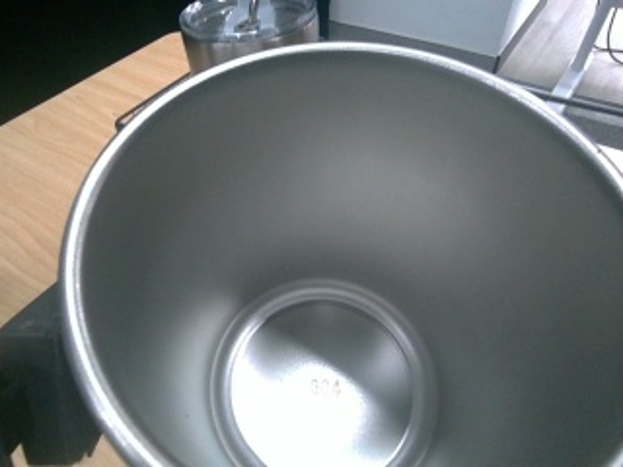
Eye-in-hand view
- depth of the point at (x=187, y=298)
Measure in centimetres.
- I'd say 9.7 cm.
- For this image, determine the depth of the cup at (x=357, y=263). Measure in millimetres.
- The camera is 122 mm from the cup at (x=357, y=263).
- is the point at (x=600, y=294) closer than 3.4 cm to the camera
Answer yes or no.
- No.
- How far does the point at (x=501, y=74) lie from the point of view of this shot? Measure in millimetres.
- Somewhere near 1664 mm.
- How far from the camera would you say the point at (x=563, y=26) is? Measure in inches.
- The point at (x=563, y=26) sits about 75.0 in away.
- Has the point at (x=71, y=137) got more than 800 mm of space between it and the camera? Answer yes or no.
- No.
